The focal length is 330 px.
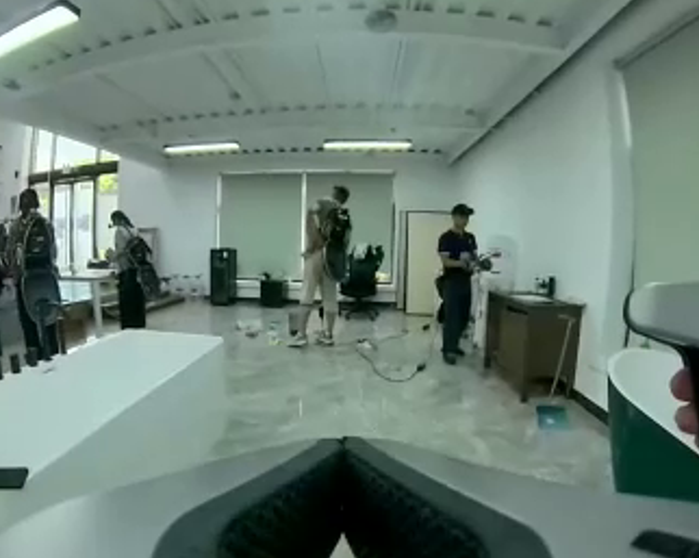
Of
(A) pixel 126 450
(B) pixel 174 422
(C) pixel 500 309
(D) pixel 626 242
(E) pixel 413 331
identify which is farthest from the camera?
(E) pixel 413 331

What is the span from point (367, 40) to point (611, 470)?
3.542 metres

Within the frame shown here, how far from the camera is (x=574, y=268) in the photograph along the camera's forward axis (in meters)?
2.441

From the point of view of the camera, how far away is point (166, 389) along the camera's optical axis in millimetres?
1220

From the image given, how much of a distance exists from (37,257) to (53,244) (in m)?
0.186

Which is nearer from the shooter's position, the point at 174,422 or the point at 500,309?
the point at 174,422

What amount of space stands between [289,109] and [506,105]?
266.1 cm

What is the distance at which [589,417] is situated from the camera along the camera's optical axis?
1.966 m

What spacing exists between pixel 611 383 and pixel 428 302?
14.656 ft

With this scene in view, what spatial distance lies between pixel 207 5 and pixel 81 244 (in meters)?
4.952

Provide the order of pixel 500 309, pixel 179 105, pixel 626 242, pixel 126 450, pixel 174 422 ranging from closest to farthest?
pixel 126 450
pixel 174 422
pixel 626 242
pixel 500 309
pixel 179 105

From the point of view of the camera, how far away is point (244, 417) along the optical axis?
2.016m

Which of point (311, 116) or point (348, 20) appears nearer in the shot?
point (348, 20)

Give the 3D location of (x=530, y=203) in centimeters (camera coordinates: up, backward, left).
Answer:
(79.5, -315.0, -189.4)

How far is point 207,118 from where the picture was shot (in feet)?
13.052

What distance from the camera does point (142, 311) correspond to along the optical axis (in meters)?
3.662

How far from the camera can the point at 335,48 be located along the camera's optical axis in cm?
260.1

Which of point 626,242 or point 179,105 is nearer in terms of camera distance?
point 626,242

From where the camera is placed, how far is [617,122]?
6.267 feet

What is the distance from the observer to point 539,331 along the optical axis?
230.5 cm

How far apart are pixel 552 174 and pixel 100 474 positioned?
12.110 feet

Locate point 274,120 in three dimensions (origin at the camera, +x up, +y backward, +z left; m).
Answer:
(2.103, -4.039, 0.984)

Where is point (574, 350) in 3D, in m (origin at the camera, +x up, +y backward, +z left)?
(-0.573, -2.317, -1.801)
